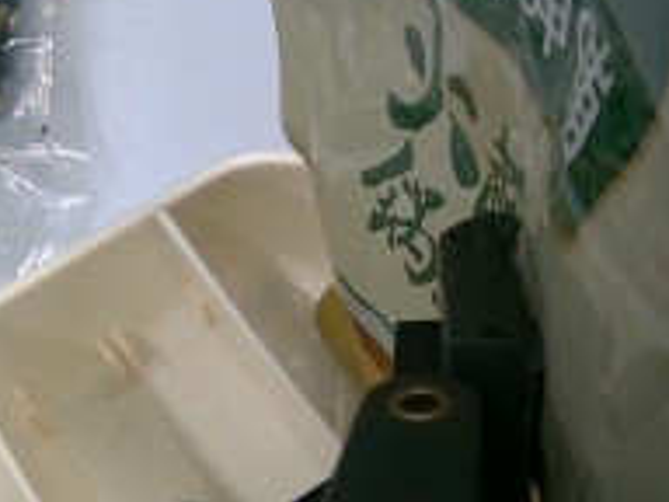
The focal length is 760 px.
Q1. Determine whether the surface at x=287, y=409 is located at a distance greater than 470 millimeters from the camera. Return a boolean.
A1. false

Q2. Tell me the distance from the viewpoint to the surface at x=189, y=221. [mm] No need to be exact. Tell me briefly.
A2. Looks like 188 millimeters.

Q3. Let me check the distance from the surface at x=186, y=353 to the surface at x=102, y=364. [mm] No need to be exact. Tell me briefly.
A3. Close to 21 millimeters.

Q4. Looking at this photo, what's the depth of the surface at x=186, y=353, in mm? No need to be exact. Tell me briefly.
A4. Looks like 214 millimeters.

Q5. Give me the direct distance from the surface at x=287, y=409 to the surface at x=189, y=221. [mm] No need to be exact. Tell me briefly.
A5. About 58 millimeters.

